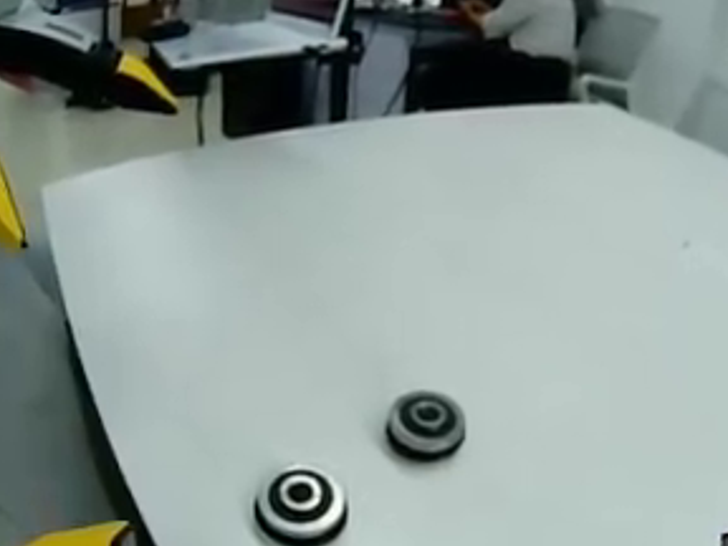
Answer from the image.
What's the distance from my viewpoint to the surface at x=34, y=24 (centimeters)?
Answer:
approx. 23.7 centimeters
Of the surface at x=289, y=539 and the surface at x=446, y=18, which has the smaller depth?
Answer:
the surface at x=289, y=539
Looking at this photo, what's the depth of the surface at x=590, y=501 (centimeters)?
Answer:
approx. 25.5 centimeters
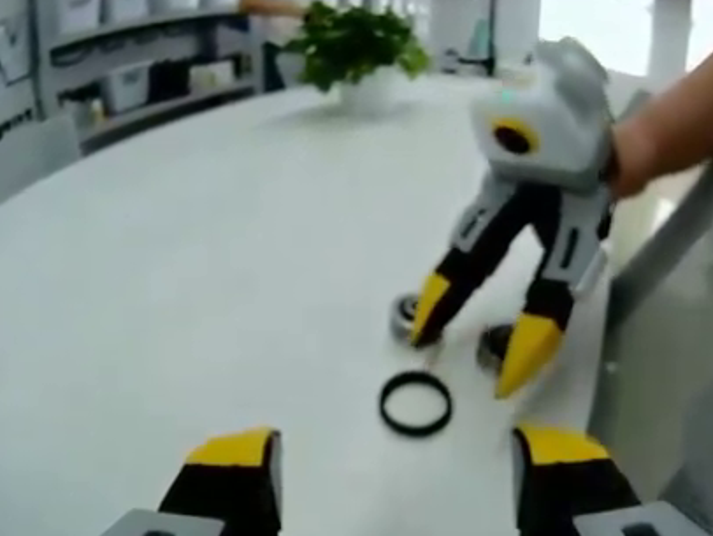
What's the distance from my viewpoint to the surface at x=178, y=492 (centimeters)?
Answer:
approx. 7.0 centimeters
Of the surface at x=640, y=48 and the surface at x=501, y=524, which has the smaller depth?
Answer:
the surface at x=501, y=524
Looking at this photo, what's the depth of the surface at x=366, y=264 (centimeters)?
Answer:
approx. 35.1 centimeters
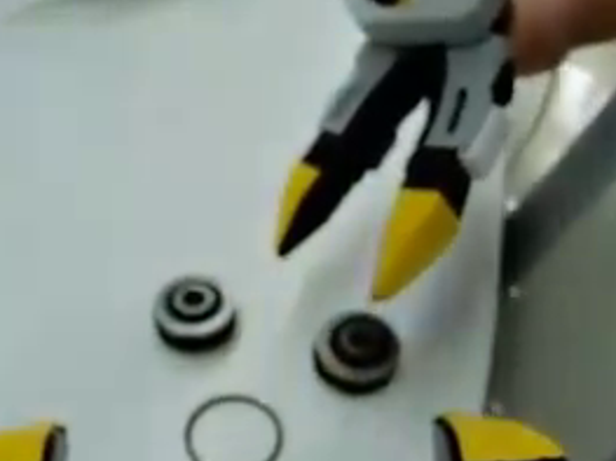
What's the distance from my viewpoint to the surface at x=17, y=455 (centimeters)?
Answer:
approx. 8.3 centimeters
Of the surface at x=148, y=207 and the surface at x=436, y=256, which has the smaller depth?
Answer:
the surface at x=436, y=256
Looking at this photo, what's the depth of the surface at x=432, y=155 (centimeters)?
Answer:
approx. 21.4 centimeters
